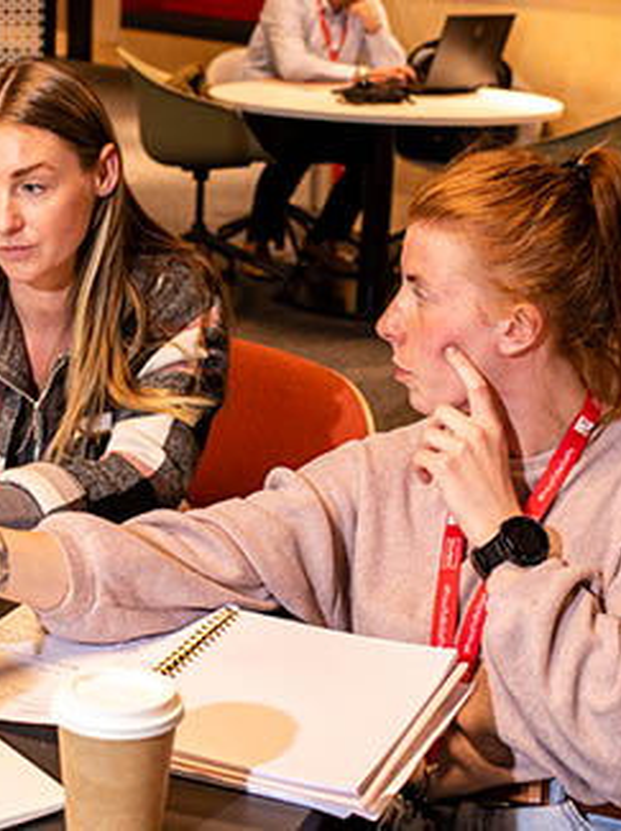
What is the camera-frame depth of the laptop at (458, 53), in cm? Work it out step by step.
Edges: (413, 69), (510, 69)
Actual size parallel to the image plane ≈ 33.2 cm
Apparent size = 510 − 413 = 97 px
Focal length ≈ 1640 px
Depth = focal length × actual size / apparent size = 1640 × 33.2 / 97 = 561.3 cm
